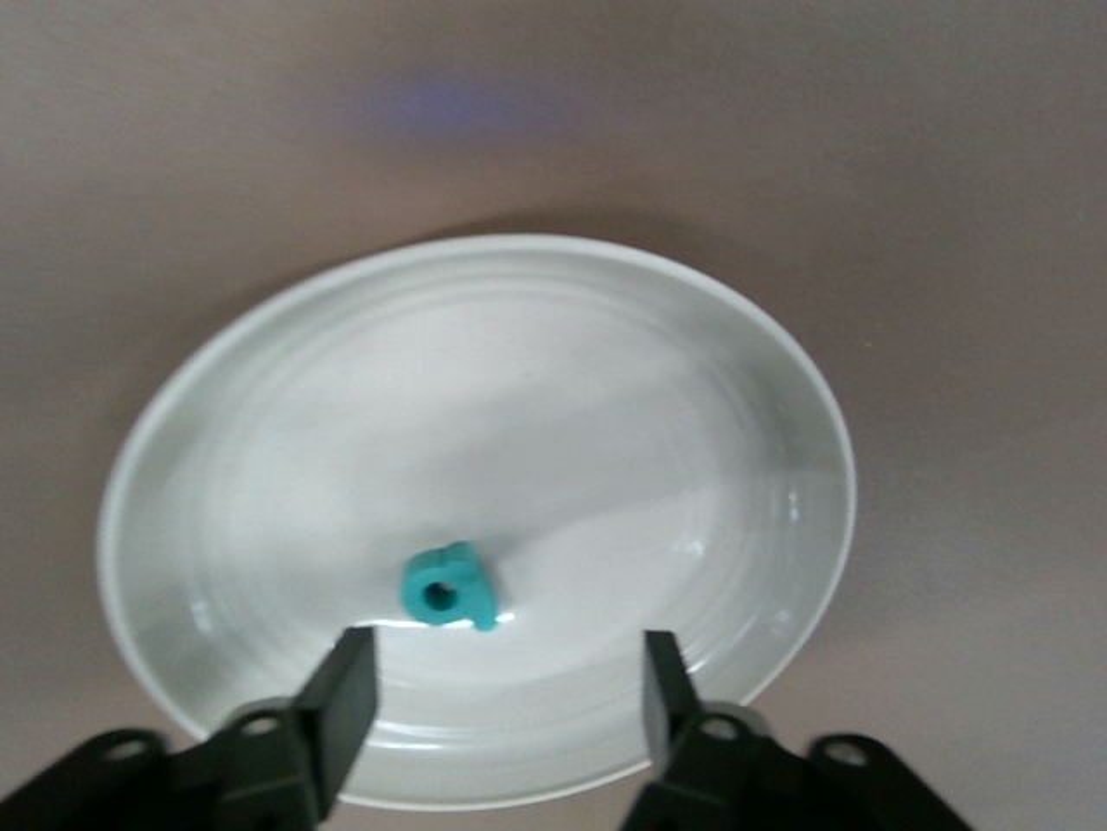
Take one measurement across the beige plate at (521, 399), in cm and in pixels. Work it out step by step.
Actual span ~ 19.0 cm
Edge pixels: (97, 568), (854, 479)
Span in pixels = sqrt((854 - 97)**2 + (568 - 479)**2) = 762 px
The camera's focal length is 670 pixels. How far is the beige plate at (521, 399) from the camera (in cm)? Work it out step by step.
Distance = focal length * actual span / span in pixels = 670 * 19.0 / 762 = 16.7 cm
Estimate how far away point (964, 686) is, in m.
0.285
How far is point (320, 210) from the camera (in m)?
0.149
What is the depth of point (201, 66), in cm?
13.2
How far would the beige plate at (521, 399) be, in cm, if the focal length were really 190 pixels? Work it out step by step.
Distance = focal length * actual span / span in pixels = 190 * 19.0 / 762 = 4.7 cm
